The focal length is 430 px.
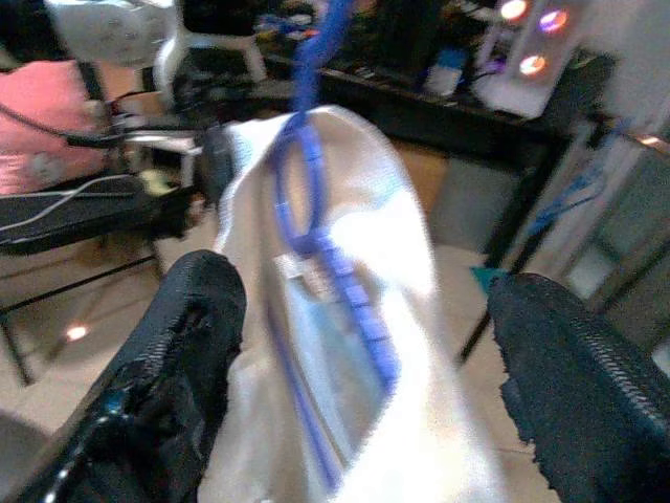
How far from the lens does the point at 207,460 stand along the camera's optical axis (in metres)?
0.070

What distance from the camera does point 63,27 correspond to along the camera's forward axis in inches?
10.66

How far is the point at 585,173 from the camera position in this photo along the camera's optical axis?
29.48 inches

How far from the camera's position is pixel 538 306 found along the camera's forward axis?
7.8 cm

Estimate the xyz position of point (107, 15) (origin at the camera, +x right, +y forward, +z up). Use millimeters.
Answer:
(-145, 269, 148)

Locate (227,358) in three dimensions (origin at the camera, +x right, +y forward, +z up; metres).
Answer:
(-0.020, 0.081, -0.022)

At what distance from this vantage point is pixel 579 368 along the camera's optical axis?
2.61 inches

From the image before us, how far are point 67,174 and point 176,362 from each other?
1098 millimetres

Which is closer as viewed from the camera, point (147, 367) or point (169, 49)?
point (147, 367)

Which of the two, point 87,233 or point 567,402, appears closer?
point 567,402

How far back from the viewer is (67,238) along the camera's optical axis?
924mm

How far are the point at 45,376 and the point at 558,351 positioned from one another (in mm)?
1171

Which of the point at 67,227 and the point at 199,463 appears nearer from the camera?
the point at 199,463

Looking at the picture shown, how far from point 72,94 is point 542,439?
3.820ft

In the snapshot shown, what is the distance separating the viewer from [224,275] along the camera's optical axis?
0.091 meters

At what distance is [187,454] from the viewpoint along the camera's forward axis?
0.064 m
